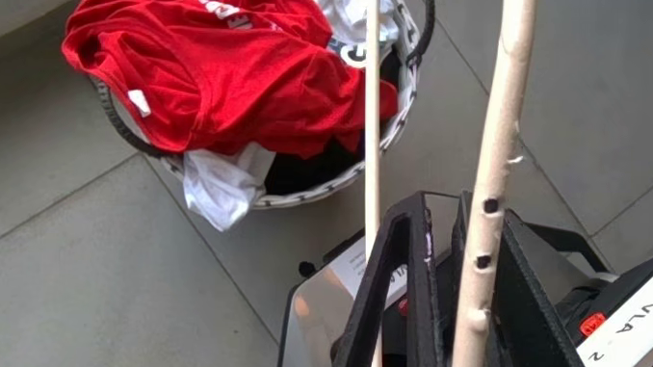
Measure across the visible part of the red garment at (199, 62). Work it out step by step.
True size ≈ 32.8 cm
Opposite edges: (65, 58), (349, 67)
Size in the image = √((349 − 65)² + (67 − 58)²) = 284 px
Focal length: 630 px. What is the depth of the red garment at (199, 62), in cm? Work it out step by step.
Depth = focal length × true size ÷ size in the image = 630 × 32.8 ÷ 284 = 72.8 cm
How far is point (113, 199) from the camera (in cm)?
104.7
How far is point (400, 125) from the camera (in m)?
0.825
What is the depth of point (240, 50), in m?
0.723
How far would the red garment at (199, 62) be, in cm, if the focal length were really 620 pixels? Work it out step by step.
Depth = focal length × true size ÷ size in the image = 620 × 32.8 ÷ 284 = 71.6 cm
